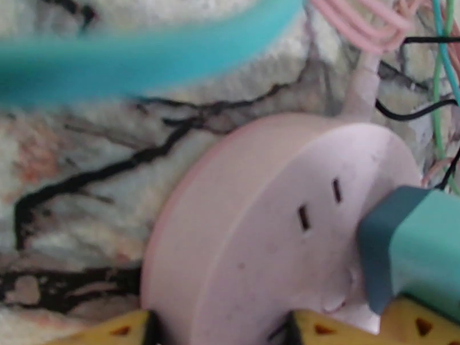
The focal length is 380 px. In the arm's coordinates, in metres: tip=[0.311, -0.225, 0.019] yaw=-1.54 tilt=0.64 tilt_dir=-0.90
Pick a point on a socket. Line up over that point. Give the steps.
Socket: pixel (245, 257)
Spot straight below the gripper: (202, 315)
Error right in the picture ≈ 0.003 m
Error up in the picture ≈ 0.022 m
Picture right, in the arm's axes = (cos(yaw), sin(yaw)) = (cos(-1.54), sin(-1.54)) = (0.031, -1.000)
Picture up, in the arm's axes = (-sin(yaw), cos(yaw)) = (1.000, 0.031)
Move = error right × picture right + error up × picture up = 0.003 × (0.031, -1.000) + 0.022 × (1.000, 0.031) = (0.022, -0.002) m
New position = tip + move = (0.311, -0.225) + (0.022, -0.002) = (0.333, -0.227) m
Length of the move = √(0.022² + (-0.002)²) = 0.022 m
Lined up already (within 0.02 m)? 0.022 ≥ 0.02, so no
